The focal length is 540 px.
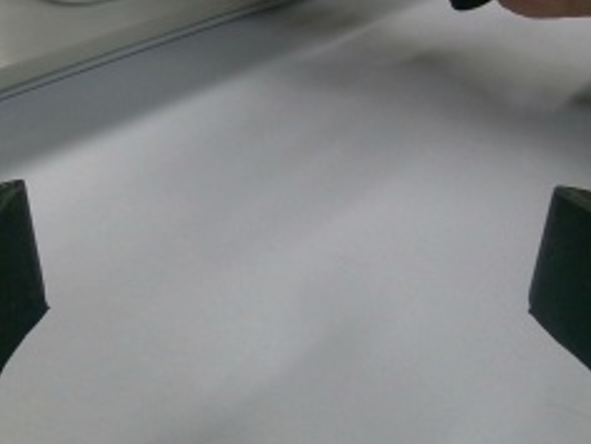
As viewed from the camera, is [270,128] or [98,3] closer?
[270,128]

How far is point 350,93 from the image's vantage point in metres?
0.265

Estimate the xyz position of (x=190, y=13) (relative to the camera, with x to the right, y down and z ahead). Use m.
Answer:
(-0.053, -0.105, 0.269)

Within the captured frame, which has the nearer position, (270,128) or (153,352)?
(153,352)

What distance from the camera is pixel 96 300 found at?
163 mm

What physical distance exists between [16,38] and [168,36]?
0.073m

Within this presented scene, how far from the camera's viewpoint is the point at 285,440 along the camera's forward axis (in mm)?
144

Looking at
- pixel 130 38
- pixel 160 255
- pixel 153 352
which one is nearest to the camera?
pixel 153 352

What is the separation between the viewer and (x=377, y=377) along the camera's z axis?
0.162m

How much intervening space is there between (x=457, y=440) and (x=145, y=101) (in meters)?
0.180

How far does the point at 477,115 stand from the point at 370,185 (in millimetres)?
83

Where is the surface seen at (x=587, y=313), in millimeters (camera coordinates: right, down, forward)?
(45, 14, 88)

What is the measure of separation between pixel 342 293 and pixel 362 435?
4.7 centimetres

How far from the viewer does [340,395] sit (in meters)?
0.156

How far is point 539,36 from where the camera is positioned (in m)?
0.340

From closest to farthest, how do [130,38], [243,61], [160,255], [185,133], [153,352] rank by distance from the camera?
[153,352] → [160,255] → [185,133] → [130,38] → [243,61]

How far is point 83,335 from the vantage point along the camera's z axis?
0.155 meters

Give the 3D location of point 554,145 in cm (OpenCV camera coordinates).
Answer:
(11.9, -3.5, 26.1)

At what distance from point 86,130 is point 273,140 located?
0.078 m

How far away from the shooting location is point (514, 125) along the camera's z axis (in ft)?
0.876

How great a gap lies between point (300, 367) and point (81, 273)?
0.249 feet

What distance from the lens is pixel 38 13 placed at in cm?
24.6

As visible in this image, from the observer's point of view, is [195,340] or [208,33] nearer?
[195,340]
